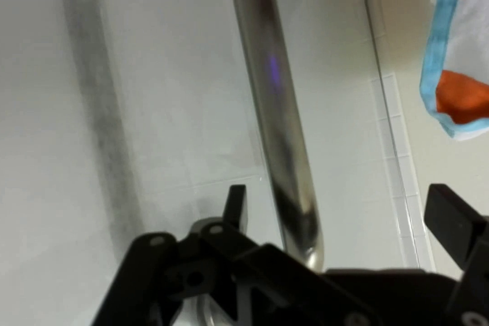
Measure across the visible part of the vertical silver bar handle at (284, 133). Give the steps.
True size ≈ 2.0 cm
Opposite edges: (261, 138), (302, 130)
Size in the image = √((302 - 261)² + (138 - 130)²) = 42 px
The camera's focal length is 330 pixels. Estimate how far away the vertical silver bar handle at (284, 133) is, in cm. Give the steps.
Depth = focal length × true size / size in the image = 330 × 2.0 / 42 = 15.7 cm
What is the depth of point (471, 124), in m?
0.40
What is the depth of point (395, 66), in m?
0.90
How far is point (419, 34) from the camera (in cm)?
86.4
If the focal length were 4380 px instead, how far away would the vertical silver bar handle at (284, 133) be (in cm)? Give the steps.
Depth = focal length × true size / size in the image = 4380 × 2.0 / 42 = 208.6 cm
